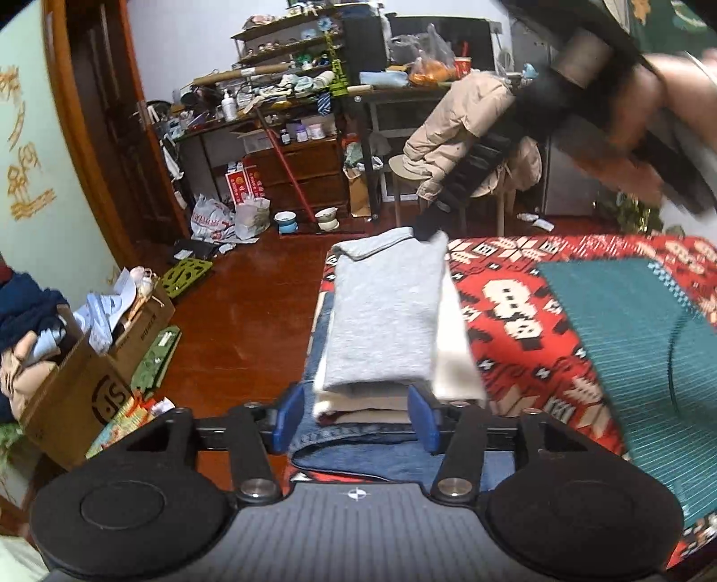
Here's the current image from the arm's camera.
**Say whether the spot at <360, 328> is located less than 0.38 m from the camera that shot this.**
Yes.

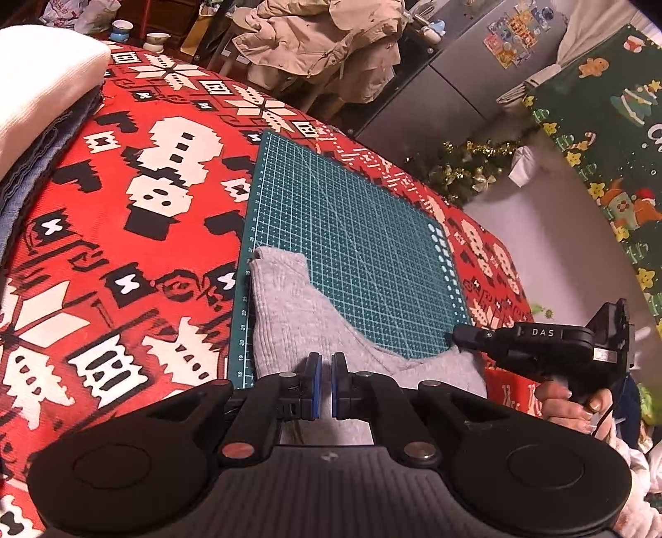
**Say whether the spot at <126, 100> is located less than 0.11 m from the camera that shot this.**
No.

